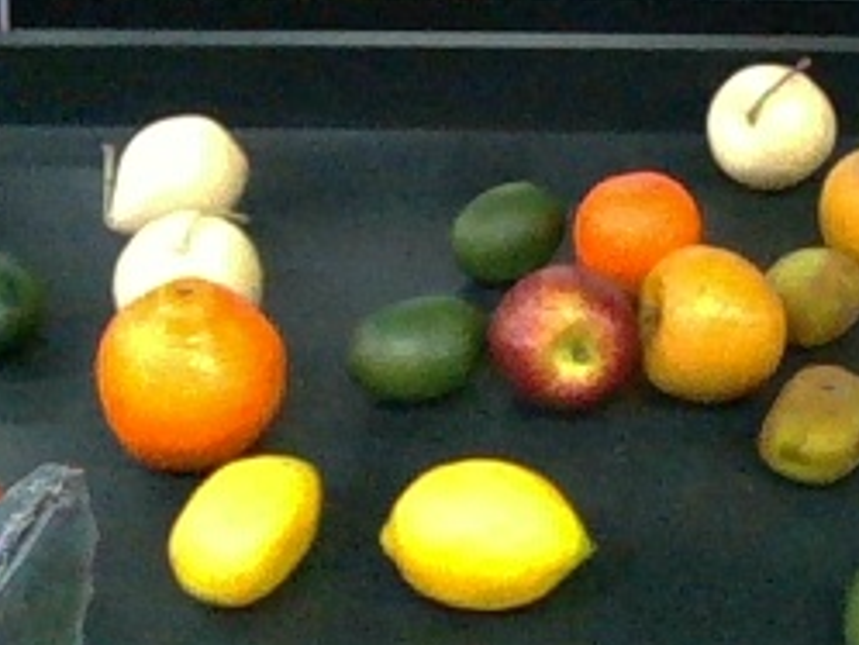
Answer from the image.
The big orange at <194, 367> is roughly 0.094 m across.
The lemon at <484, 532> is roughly 0.076 m across.
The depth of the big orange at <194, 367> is 0.687 m.
